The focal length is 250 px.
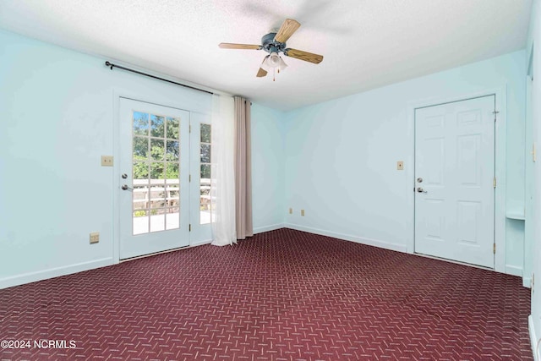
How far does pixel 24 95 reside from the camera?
8.48 feet

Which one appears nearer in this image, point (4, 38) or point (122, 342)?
point (122, 342)

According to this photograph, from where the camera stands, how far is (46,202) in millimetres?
2699

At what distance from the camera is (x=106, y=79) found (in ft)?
10.1

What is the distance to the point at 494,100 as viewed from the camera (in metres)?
3.01

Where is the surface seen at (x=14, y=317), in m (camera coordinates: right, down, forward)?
(-2.02, 1.08, 1.98)

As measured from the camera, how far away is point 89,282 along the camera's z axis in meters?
2.62

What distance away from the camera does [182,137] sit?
3793mm

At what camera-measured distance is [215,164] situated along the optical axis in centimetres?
413

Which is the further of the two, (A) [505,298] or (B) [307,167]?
(B) [307,167]

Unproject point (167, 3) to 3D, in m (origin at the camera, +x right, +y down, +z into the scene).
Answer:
(-0.85, -1.47, 2.09)

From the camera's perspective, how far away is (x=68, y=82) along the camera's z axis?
2838 mm

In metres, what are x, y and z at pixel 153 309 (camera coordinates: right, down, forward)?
(-1.00, 1.09, 2.14)

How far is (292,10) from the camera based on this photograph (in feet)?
7.03

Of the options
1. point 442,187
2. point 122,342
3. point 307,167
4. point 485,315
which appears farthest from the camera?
point 307,167

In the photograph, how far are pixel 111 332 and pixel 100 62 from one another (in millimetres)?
2958

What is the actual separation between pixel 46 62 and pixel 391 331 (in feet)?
13.6

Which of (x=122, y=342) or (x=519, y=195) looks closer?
(x=122, y=342)

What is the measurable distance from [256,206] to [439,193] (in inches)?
119

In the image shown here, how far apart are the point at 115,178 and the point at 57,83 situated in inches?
46.9

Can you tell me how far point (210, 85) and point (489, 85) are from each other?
3.73 metres

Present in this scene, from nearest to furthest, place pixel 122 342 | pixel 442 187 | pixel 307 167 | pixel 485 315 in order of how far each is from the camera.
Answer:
pixel 122 342, pixel 485 315, pixel 442 187, pixel 307 167

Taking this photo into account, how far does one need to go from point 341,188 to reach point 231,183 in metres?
1.96
